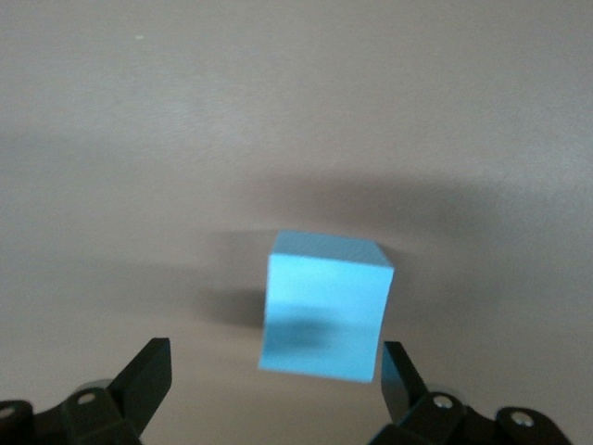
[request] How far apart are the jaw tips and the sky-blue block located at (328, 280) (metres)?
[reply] Close to 0.04 m.
